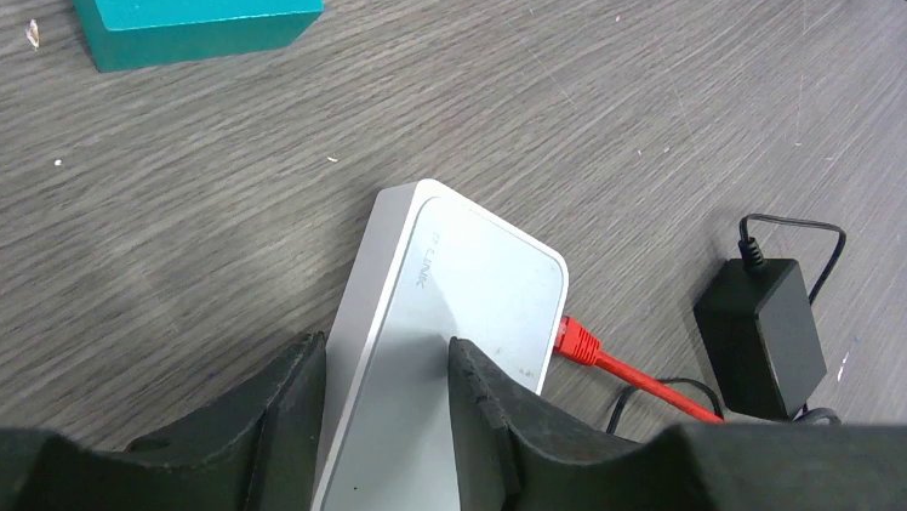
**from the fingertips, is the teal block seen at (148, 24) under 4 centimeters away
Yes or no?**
No.

